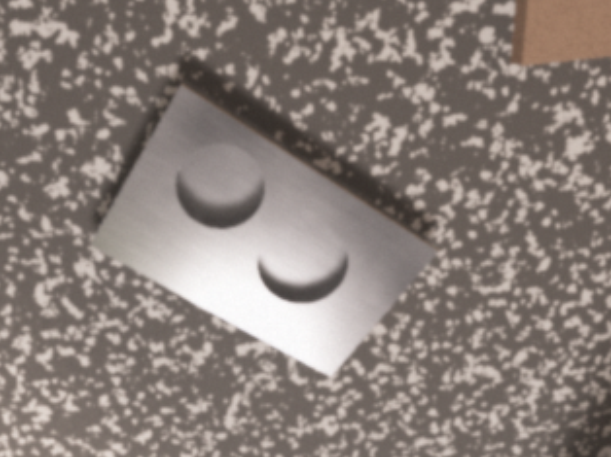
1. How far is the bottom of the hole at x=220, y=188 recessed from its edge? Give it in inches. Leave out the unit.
0.4
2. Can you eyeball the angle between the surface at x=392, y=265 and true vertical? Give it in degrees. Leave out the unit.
90
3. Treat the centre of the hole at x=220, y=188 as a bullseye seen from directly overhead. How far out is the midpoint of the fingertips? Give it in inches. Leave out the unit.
1.1
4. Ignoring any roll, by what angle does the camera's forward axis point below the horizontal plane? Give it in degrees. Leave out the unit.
67
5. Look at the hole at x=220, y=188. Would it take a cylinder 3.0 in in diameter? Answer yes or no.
No.
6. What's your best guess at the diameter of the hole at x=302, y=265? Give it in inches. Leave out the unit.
1.7
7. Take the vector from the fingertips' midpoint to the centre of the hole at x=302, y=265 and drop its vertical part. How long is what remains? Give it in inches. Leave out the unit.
0.9
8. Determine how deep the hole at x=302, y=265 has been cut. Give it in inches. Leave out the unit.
0.4
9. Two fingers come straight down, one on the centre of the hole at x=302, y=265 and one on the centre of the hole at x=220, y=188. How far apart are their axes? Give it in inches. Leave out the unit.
2.1
